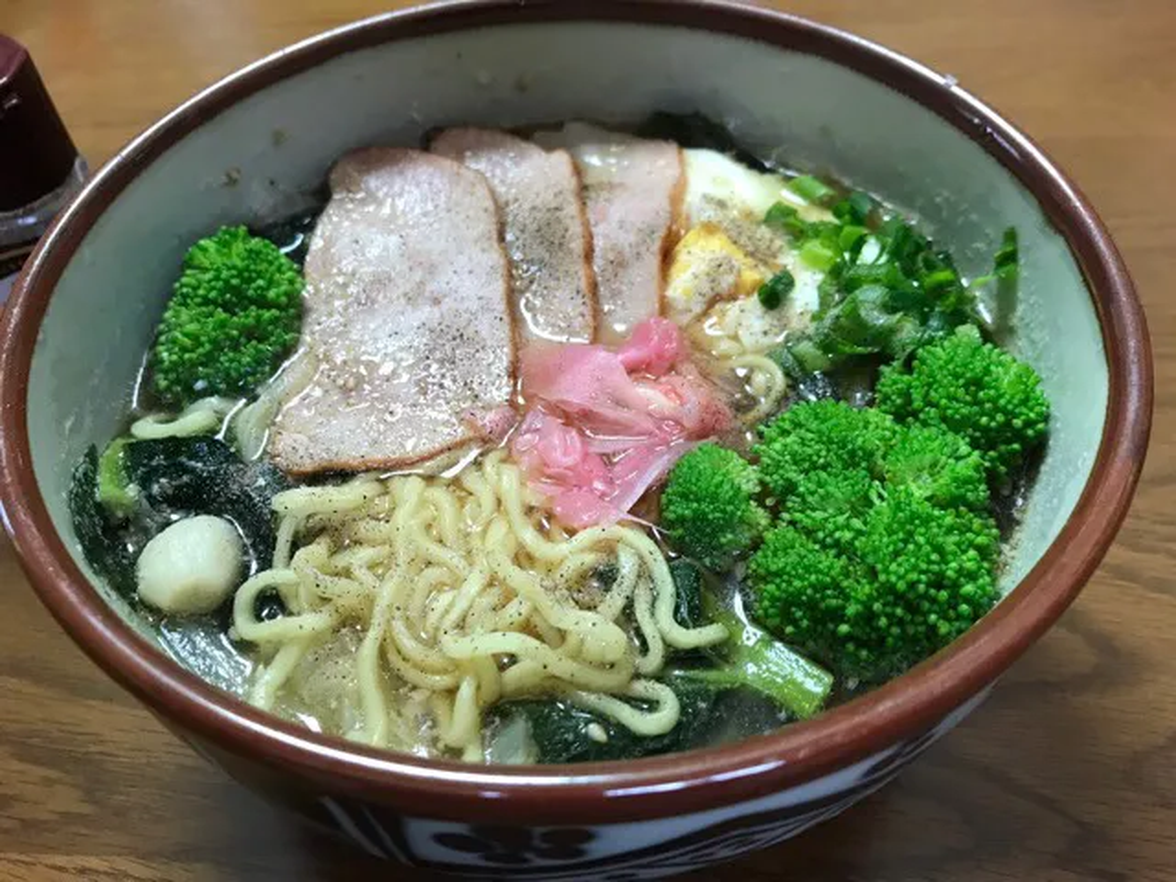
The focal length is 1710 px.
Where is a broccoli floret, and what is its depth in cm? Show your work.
Location: (879, 587)
Edge pixels: (756, 616), (995, 561)
Span in pixels = √((995 - 756)² + (616 - 561)²) = 245 px
True span ≈ 4.0 cm
Distance = focal length · true span / span in pixels = 1710 · 4.0 / 245 = 27.9 cm
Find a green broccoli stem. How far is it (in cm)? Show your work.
Location: (765, 669)
Edge pixels: (677, 671), (827, 695)
Span in pixels = √((827 - 677)² + (695 - 671)²) = 152 px
True span ≈ 2.5 cm
Distance = focal length · true span / span in pixels = 1710 · 2.5 / 152 = 28.1 cm
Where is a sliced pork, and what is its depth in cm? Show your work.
Location: (399, 318)
Edge pixels: (370, 469), (432, 157)
Span in pixels = √((432 - 370)² + (469 - 157)²) = 318 px
True span ≈ 6.1 cm
Distance = focal length · true span / span in pixels = 1710 · 6.1 / 318 = 32.8 cm
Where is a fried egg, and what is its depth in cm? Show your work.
Location: (735, 252)
Edge pixels: (719, 153), (752, 350)
Span in pixels = √((752 - 719)² + (350 - 153)²) = 200 px
True span ≈ 3.9 cm
Distance = focal length · true span / span in pixels = 1710 · 3.9 / 200 = 33.3 cm
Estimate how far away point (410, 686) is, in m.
0.283
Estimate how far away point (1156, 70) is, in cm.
40.1
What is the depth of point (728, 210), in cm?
34.6
